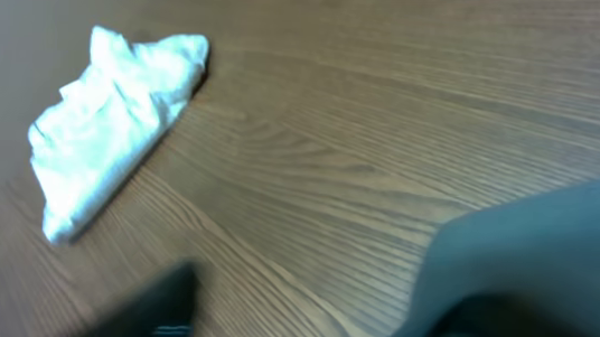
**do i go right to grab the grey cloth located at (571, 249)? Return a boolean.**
True

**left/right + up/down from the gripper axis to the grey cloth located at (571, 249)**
166 mm to the right, 89 mm down

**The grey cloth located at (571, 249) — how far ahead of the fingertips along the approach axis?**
Around 114 mm

